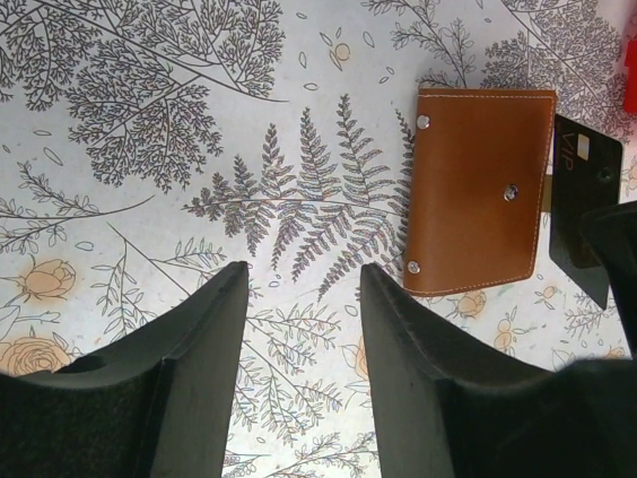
**Question:** to reach the square brown leather card holder at pixel x=483, y=128 do the jaws go right? (Y/N)
**Answer:** Y

**Question:** Is the dark credit card at pixel x=586, y=153 further left than the gripper is? (Y/N)
**Answer:** N

**Question:** gripper pushed 0.2 m where it points... still short of the square brown leather card holder at pixel x=483, y=128? (Y/N)
**Answer:** N

**Question:** How much reach is still needed along the approach axis to get level with the dark credit card at pixel x=586, y=153?
**Answer:** Approx. 0.082 m.

